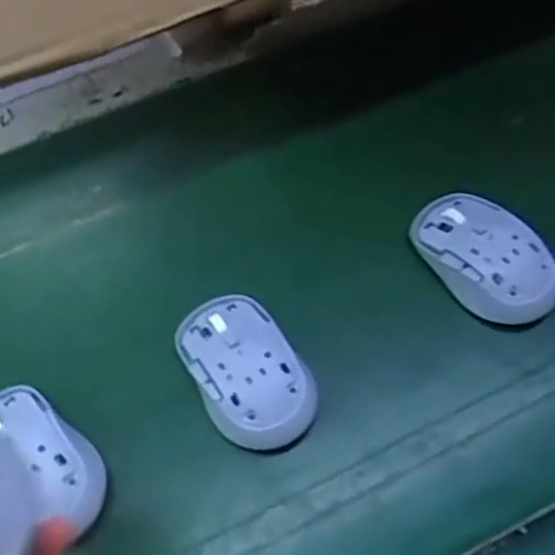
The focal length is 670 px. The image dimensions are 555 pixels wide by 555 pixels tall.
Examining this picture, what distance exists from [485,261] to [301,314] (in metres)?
0.207

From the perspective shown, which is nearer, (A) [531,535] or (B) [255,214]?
(A) [531,535]

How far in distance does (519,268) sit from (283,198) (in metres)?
0.198

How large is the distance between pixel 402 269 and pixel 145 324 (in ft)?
0.749

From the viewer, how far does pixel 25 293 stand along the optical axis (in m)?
0.563

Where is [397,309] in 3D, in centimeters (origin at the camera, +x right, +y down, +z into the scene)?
(10.4, 2.8, 58.3)

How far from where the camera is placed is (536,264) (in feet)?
1.382

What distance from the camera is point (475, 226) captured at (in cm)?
43.2

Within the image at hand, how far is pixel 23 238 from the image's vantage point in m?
0.538

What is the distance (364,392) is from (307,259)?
0.150m

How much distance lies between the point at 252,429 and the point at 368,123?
0.913 ft

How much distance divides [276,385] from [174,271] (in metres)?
0.206

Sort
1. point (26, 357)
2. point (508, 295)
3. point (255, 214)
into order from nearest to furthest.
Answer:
point (508, 295) → point (255, 214) → point (26, 357)

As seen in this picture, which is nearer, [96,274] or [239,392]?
[239,392]

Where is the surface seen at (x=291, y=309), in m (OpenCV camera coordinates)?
(0.012, 0.028, 0.589)

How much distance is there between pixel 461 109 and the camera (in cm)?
55.5

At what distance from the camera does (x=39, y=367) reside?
0.596 m

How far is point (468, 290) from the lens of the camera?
0.425m

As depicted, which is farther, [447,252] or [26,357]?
[26,357]

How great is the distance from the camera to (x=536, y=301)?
16.43 inches

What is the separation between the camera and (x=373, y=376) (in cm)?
62.1

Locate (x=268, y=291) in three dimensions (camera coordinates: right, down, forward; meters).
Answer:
(-0.007, 0.012, 0.579)

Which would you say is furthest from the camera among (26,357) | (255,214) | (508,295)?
(26,357)
